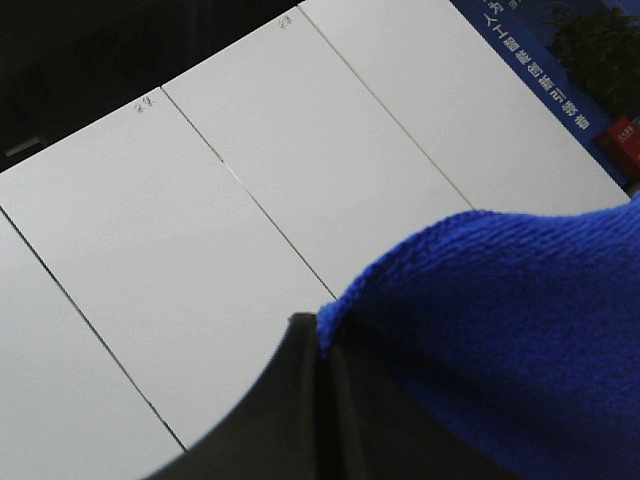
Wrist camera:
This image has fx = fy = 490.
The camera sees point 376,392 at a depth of 0.082m.
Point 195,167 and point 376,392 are 1.035m apart.
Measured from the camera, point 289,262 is 1.048m away.
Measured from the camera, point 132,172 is 1.039m away.
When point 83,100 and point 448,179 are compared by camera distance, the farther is point 83,100.
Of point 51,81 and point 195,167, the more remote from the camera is point 51,81.
